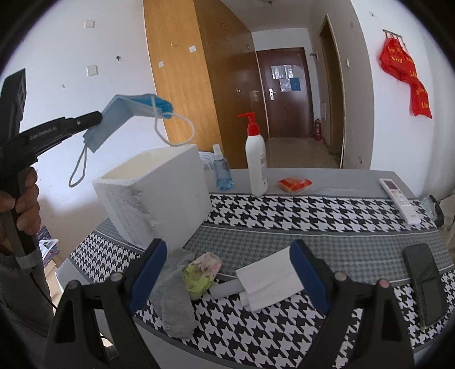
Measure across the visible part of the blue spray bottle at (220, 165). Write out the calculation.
Physical size ≈ 12.8 cm
Endpoints: (215, 144), (226, 189)
Apparent size = √((226 − 215)² + (189 − 144)²) = 46 px
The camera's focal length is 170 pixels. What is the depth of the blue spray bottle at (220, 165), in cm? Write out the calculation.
Distance = focal length × physical size / apparent size = 170 × 12.8 / 46 = 47.3 cm
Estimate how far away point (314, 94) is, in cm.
284.1
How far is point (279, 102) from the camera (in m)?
3.225
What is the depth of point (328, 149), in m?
2.581
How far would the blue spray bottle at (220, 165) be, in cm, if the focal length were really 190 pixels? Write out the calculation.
Distance = focal length × physical size / apparent size = 190 × 12.8 / 46 = 52.9 cm
